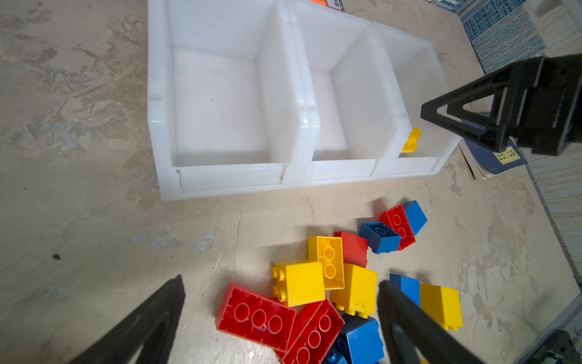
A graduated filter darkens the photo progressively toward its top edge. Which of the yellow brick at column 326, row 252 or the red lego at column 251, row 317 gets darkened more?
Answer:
the yellow brick
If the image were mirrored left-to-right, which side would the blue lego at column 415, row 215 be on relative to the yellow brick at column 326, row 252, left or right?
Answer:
left
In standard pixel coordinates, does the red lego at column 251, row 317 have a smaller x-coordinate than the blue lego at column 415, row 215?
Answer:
yes
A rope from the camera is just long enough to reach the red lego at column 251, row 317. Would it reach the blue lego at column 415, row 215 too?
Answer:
no
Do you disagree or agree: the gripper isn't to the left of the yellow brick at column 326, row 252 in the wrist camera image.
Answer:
disagree
